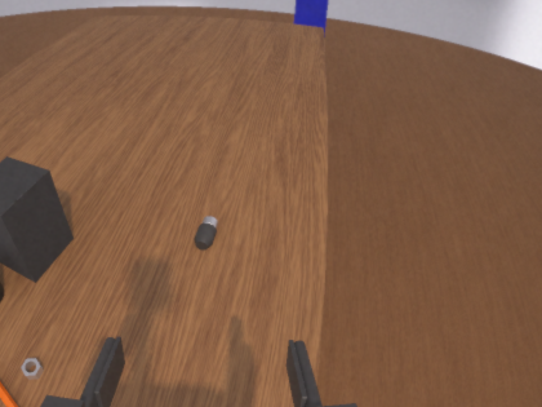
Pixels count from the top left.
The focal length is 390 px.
nearest to cam (the plug near [205, 233]|the pencil near [5, 396]) - The pencil.
distance from camera to the box near [20, 216] - 28.3 centimeters.
distance camera to the nut near [29, 366] - 25.7 centimeters.
the spot at [194, 180] camera distance - 45.9 centimeters.
the pencil near [5, 396] → the box near [20, 216] length - 15.5 centimeters.
depth reading for the spot at [239, 197] - 44.3 centimeters.
